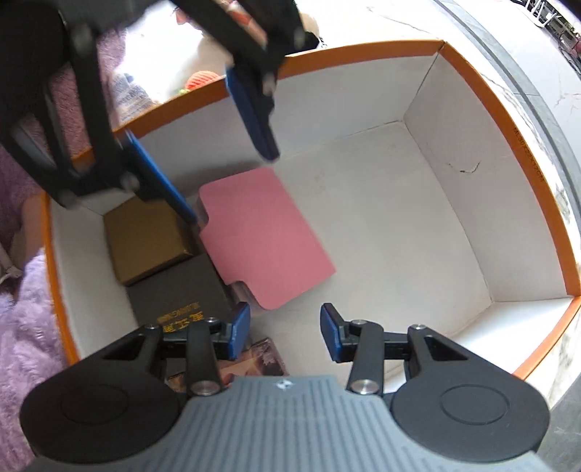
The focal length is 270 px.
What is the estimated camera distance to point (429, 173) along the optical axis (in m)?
0.243

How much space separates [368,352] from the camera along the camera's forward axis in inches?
2.88

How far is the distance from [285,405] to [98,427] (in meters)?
0.041

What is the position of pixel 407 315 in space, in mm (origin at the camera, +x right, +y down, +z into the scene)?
(101, 61, 222)

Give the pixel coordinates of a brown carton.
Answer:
[145, 238]

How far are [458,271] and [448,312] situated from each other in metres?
0.041

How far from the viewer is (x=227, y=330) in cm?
9.2

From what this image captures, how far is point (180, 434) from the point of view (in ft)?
0.129

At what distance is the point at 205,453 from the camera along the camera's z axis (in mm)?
36

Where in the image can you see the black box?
[181, 301]

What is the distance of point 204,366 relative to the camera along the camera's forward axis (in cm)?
6.4

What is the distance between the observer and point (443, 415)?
43 millimetres

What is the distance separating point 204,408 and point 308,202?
0.206m

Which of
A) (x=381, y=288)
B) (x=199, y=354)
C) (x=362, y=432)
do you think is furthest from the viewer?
(x=381, y=288)

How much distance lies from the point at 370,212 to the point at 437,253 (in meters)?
0.077

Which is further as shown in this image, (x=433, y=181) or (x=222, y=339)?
(x=433, y=181)

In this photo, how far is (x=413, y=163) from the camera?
0.245m

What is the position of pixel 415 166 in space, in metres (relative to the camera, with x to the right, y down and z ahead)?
(0.120, -0.082, 0.244)

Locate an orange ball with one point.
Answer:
(203, 80)

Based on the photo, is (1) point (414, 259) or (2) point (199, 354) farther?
(1) point (414, 259)
